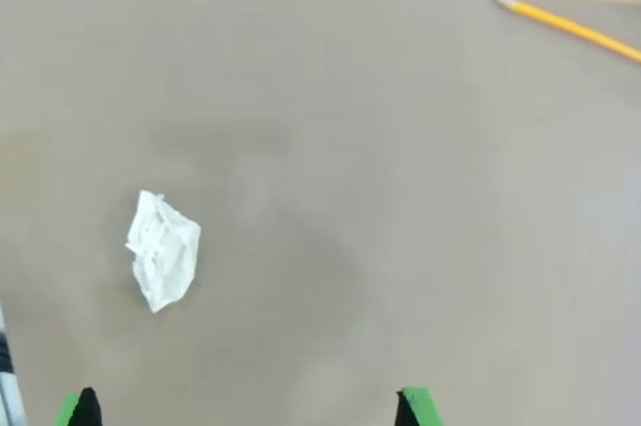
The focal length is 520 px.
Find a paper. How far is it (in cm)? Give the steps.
Pixel: (162, 238)
Edge pixels: (150, 308), (170, 207)
Size in pixels = sqrt((170 - 150)**2 + (308 - 207)**2) = 103 px
Real size ~ 6.1 cm
Distance = focal length * real size / size in pixels = 520 * 6.1 / 103 = 30.8 cm
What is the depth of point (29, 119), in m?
0.285
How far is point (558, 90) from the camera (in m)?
0.309
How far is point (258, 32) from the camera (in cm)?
29.0
